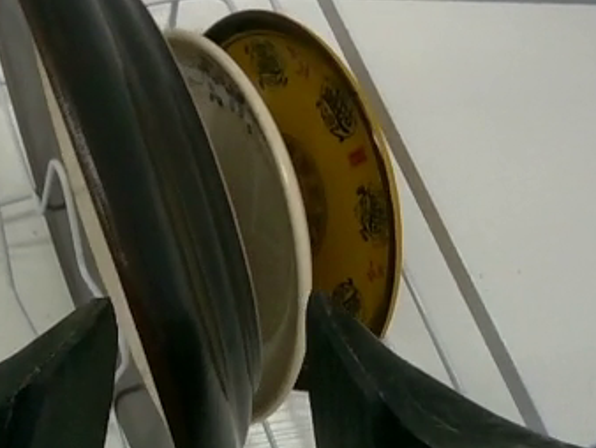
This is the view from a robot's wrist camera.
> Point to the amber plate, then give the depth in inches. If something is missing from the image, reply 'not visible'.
(346, 175), 9.6 in
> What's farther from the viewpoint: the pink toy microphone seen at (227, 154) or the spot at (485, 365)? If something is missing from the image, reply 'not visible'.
not visible
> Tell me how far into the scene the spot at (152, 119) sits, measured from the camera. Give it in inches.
4.8 in
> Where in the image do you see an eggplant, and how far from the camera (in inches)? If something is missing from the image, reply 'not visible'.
not visible
